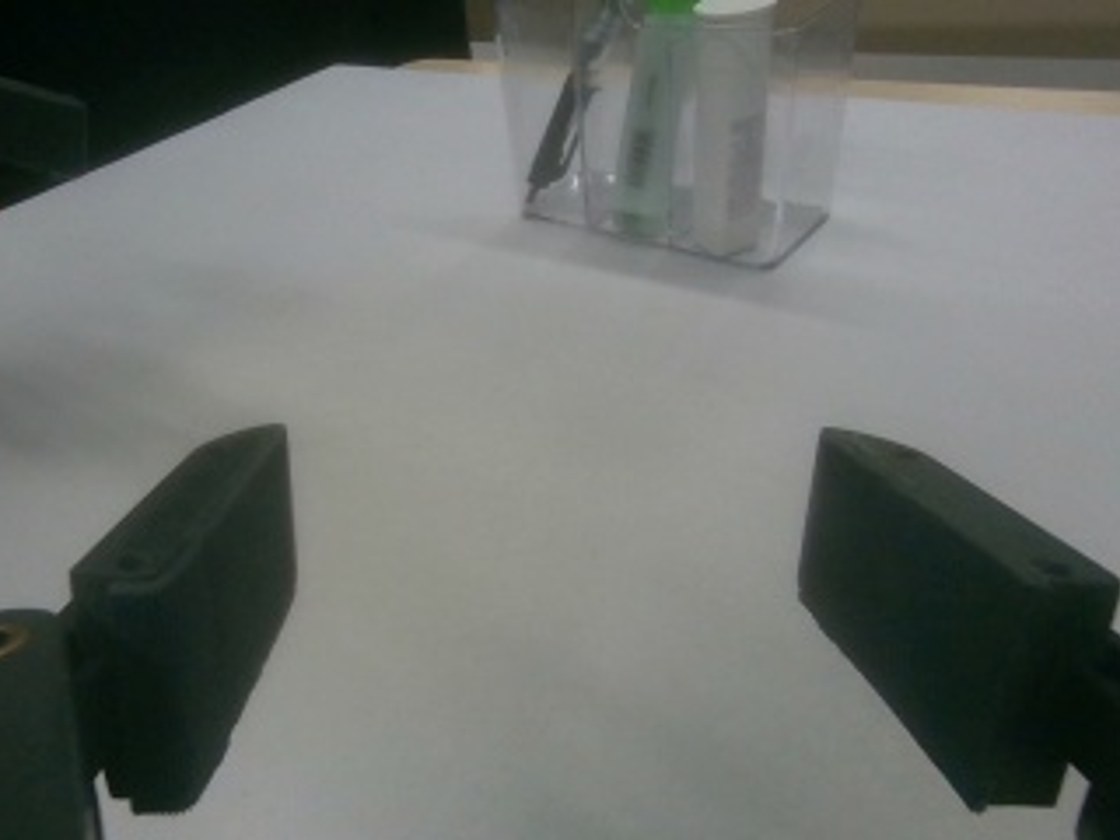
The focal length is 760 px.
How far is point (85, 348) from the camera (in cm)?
33.1
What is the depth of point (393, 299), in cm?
32.3
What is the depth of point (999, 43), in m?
1.41
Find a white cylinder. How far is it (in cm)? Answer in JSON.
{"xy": [740, 190], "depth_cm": 28.1}
